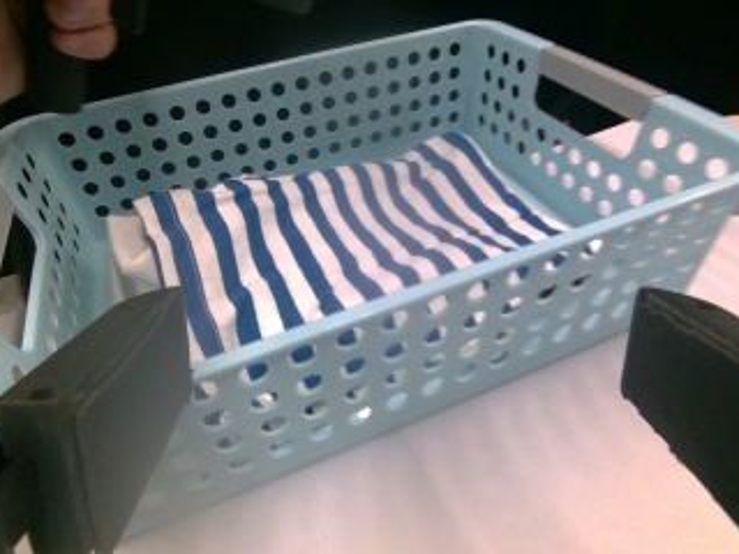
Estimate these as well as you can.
1. Depth check: is the light blue perforated basket located at (359, 347) in front of point (698, 234) from the camera's point of view?
Yes
2. How far is the blue-and-white striped cloth located at (336, 231) from where the picture was taken?
0.254 meters
3. Find the depth of point (479, 68).
0.332 meters
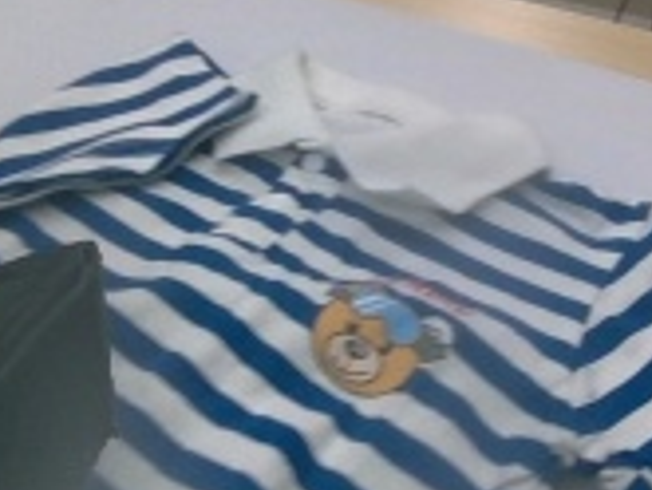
4. Depth check: is the romper located at (353, 270) in front of point (555, 69) from the camera's point of view?
Yes
5. How far is point (49, 156) from where the picture was taken?
0.328 meters
6. Find the depth of point (104, 456).
0.220 meters
